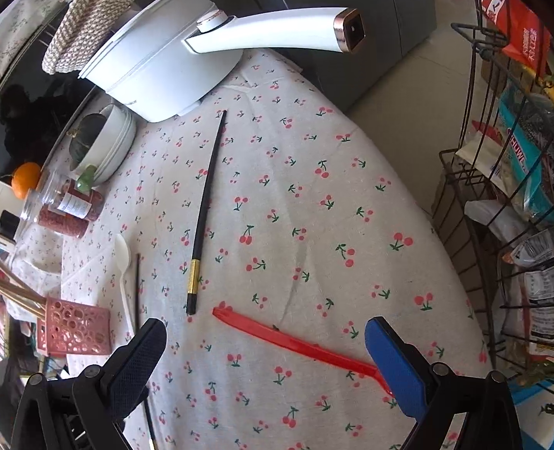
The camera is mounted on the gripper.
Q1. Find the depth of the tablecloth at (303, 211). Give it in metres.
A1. 0.192 metres

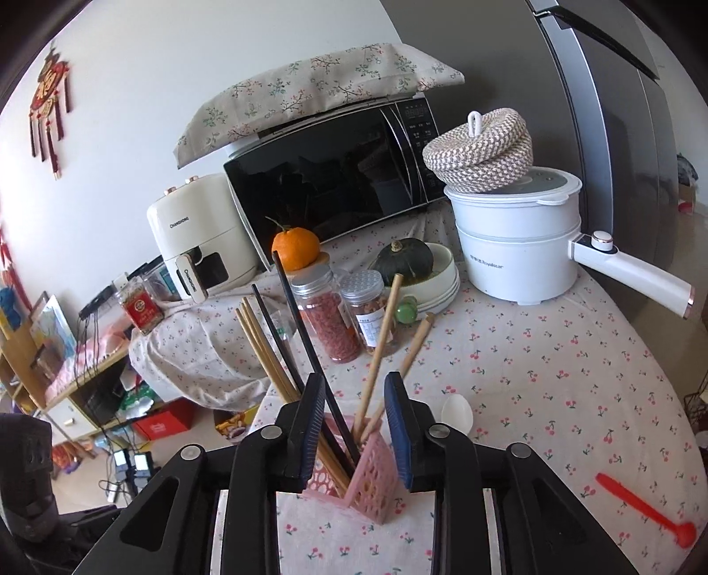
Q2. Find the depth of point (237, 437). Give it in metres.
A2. 0.658 metres

